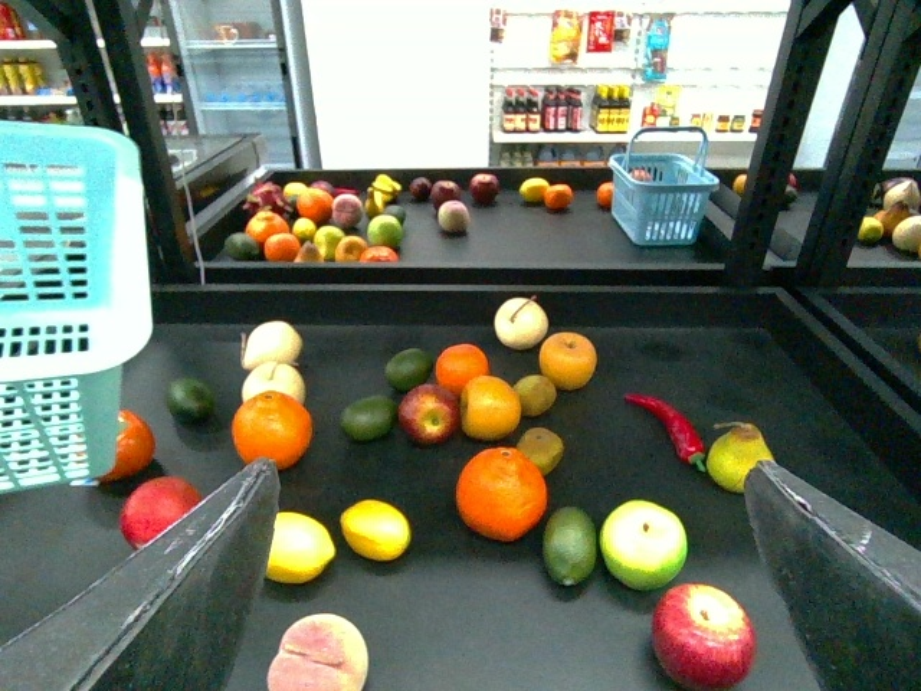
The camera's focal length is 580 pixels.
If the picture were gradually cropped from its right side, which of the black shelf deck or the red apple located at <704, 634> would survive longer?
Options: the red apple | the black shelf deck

the black shelf deck

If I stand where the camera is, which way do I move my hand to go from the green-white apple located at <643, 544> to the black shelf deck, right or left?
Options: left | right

left

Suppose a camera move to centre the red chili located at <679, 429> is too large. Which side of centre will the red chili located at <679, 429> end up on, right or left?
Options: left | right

left

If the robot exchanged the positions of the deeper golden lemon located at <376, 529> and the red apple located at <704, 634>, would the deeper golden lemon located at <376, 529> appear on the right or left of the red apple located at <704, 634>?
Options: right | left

right

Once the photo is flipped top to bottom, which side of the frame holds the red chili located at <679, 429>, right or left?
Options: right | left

right

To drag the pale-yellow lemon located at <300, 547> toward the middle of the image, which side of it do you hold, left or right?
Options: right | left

right

